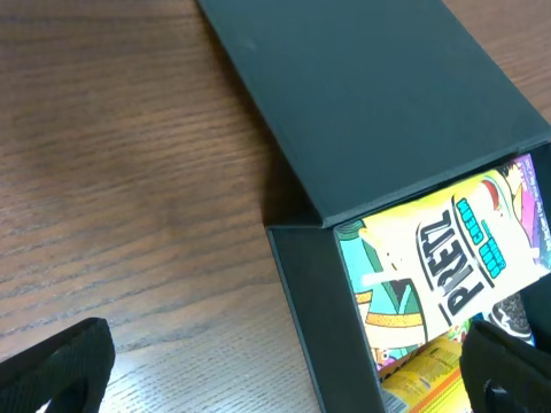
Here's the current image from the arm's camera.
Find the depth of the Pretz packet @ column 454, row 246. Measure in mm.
205 mm or so.
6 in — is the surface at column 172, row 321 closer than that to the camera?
no
